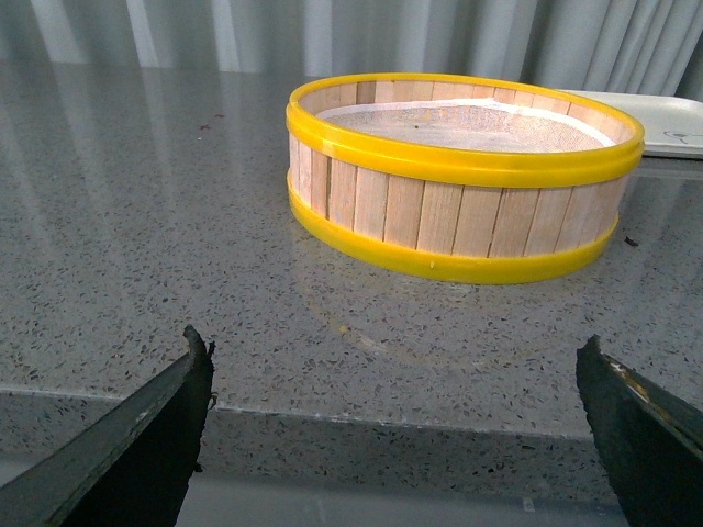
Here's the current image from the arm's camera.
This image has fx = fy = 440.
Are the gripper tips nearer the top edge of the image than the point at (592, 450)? Yes
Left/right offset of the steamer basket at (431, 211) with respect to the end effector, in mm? 29 mm right
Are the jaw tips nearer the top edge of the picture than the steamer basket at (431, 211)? No
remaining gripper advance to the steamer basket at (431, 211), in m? Roughly 0.118 m
